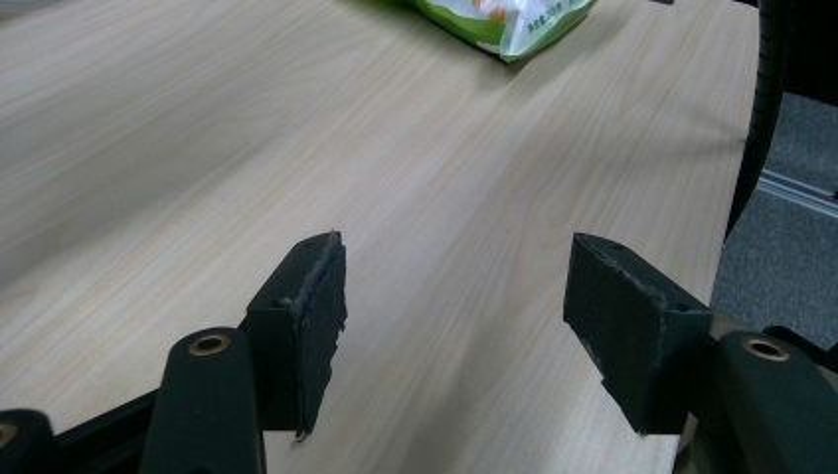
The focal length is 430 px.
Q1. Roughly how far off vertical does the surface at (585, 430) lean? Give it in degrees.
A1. 90 degrees.

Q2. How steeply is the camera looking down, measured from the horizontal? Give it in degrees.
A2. 53 degrees.

